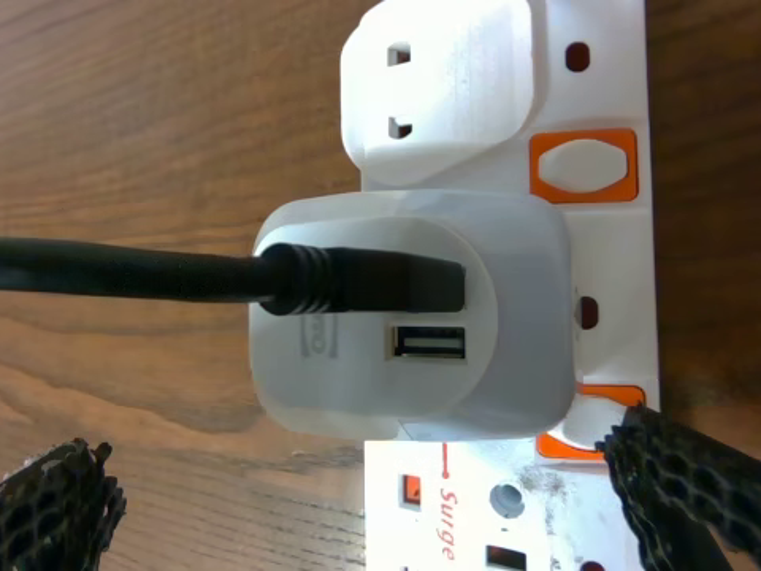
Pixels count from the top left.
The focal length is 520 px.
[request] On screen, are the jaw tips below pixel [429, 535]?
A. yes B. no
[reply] B. no
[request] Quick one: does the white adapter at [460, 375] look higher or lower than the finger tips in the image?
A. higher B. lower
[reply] A. higher
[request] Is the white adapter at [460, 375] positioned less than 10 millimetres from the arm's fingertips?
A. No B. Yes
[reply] A. No
